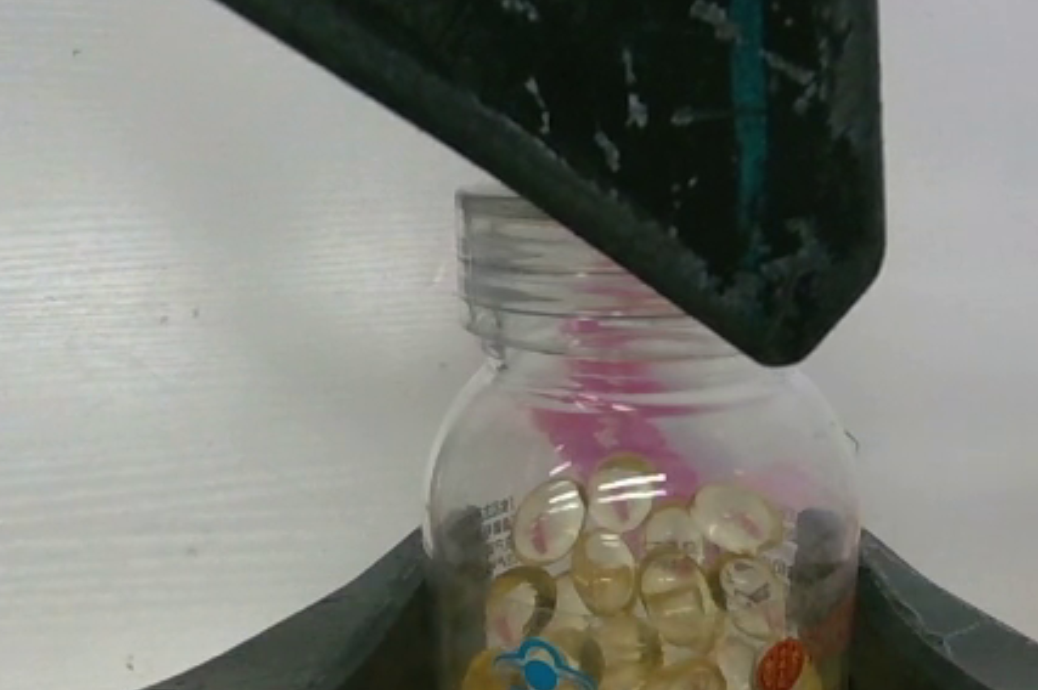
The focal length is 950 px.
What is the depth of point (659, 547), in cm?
8.7
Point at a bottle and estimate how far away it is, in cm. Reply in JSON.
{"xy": [642, 523], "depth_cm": 8.7}
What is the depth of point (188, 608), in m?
0.311
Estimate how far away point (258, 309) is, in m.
0.329
